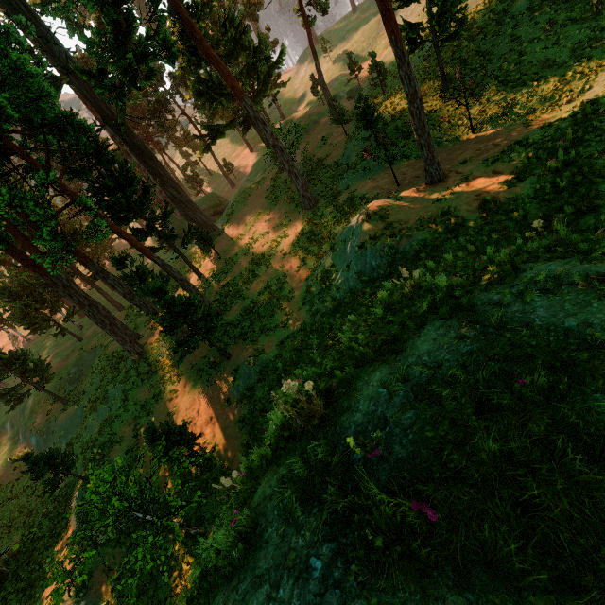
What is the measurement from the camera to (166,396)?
1800 centimetres

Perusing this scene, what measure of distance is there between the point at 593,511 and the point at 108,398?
2720 cm

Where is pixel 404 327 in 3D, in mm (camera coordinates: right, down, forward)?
(1661, 410, 4945)

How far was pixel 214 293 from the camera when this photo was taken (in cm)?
2403

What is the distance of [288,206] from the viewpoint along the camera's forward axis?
2725 cm

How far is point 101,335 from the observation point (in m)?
31.9

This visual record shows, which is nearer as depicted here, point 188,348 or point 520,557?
point 520,557

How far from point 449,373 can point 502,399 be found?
19.8 inches

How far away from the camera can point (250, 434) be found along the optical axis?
13461 millimetres

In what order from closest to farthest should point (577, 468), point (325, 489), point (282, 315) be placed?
point (577, 468)
point (325, 489)
point (282, 315)

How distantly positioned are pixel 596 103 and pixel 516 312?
13.2 meters

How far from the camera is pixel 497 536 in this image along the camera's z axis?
1.87 meters

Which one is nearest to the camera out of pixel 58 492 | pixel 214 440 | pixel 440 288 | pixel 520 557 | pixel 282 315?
pixel 520 557

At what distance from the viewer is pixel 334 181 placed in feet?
83.8

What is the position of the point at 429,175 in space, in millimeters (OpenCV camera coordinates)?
(6081, -6081, 14469)

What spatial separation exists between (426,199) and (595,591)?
14189 mm

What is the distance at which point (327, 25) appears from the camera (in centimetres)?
6475

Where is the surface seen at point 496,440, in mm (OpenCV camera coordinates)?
(1498, 1068, 2332)

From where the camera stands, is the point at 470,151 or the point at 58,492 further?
the point at 58,492

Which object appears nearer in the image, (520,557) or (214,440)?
(520,557)

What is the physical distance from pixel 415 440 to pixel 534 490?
96 centimetres

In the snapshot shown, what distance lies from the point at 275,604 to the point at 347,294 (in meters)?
11.8

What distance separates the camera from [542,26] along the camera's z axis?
1586cm
